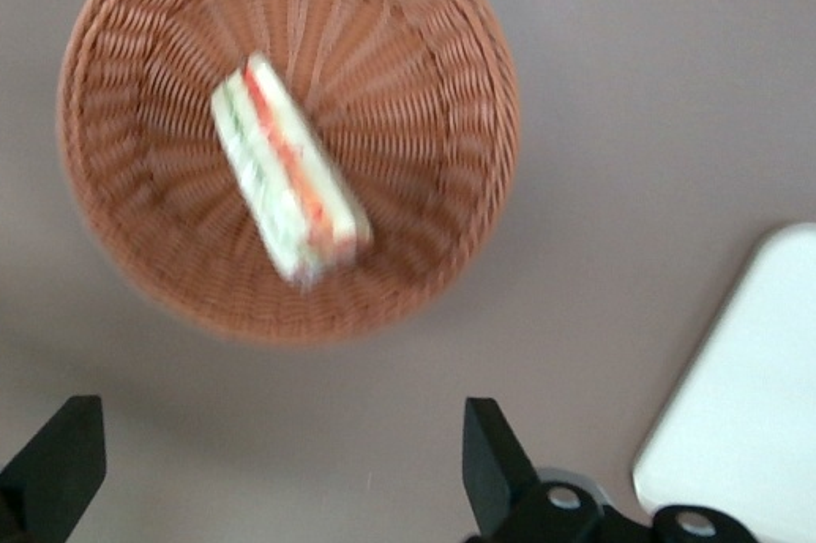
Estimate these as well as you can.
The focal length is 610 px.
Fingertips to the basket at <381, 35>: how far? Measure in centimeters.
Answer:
About 30.5 centimeters straight-line.
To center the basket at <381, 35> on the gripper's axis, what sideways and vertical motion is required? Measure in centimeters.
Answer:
Go 4.5 centimeters to the right and 12.7 centimeters up.
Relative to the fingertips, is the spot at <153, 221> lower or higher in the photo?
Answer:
In the photo, the spot at <153, 221> appears higher than the fingertips.
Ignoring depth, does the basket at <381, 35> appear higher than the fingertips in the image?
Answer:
Yes.
